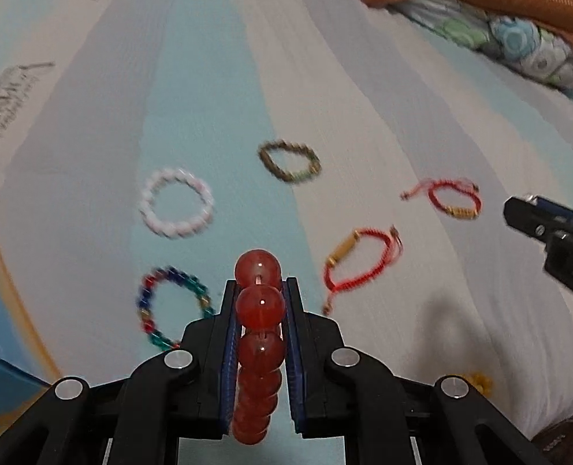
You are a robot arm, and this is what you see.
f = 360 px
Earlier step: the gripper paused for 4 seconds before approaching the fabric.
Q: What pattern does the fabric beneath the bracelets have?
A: The fabric has broad stripes in pale blue, grey and cream tones.
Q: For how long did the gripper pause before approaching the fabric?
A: 4 seconds
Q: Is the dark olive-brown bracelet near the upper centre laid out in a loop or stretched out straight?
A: It is laid out in a loop on the fabric.
Q: farther from camera: the surface at [551, 321] or the striped bedsheet @ [205, 72]?
A: the striped bedsheet @ [205, 72]
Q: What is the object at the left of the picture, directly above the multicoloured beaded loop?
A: A white beaded bracelet
